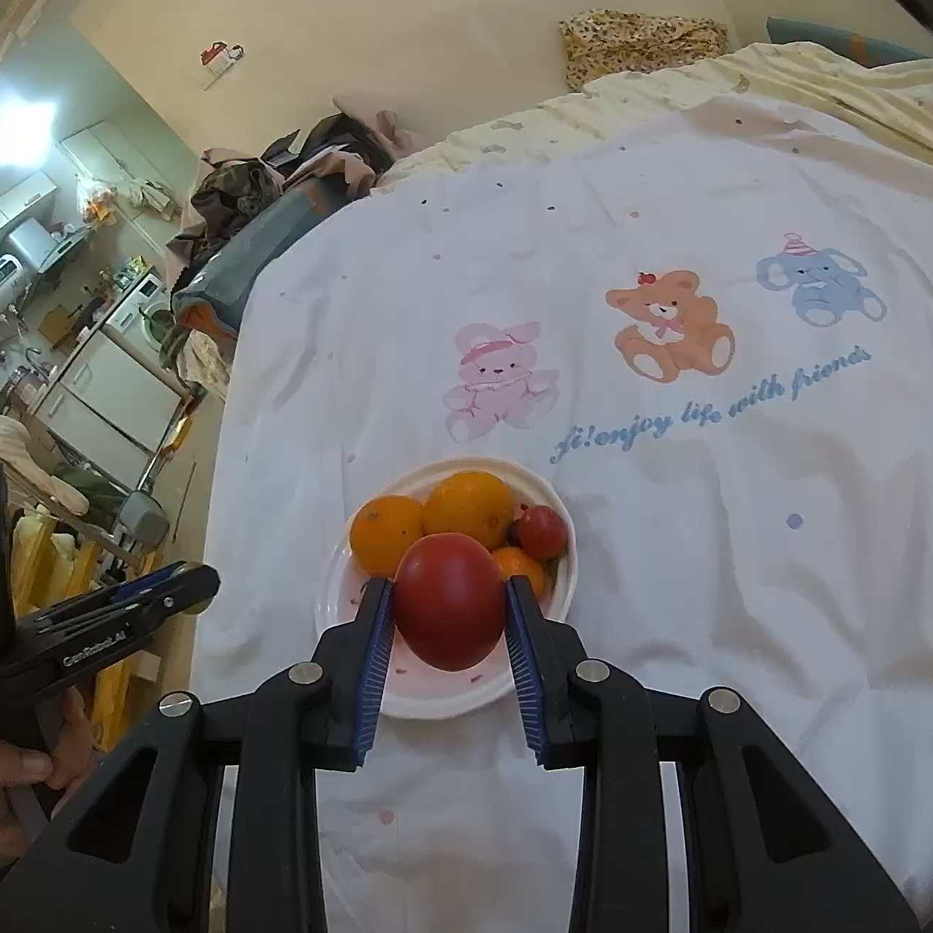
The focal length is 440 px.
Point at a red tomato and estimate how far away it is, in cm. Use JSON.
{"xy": [448, 603], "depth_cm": 10.8}
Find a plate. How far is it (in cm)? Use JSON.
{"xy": [420, 691], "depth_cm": 26.0}
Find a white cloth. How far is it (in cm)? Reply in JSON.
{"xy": [827, 549], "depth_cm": 17.9}
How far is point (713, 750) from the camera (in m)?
0.051
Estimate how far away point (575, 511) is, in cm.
28.4
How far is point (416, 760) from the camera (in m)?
0.239
